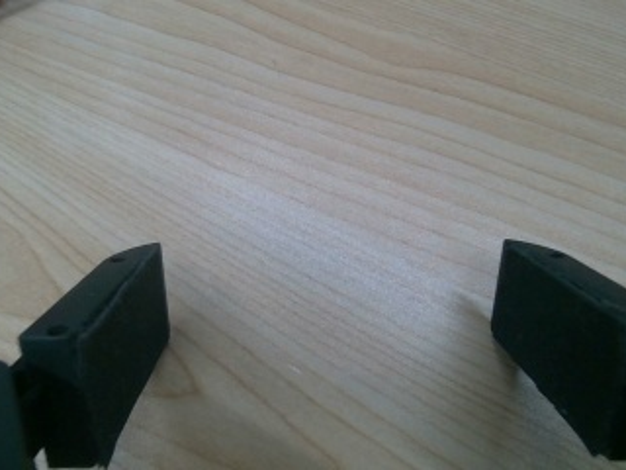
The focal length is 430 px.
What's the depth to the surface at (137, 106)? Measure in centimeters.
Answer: Close to 13.5 cm.
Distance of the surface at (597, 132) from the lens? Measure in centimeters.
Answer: I'd estimate 13.6 cm.
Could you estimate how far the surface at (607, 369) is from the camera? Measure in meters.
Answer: 0.063 m.
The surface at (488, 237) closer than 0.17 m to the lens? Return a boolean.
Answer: True
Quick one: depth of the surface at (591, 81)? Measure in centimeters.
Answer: Maybe 14.8 cm.
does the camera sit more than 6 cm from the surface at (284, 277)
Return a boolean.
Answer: True
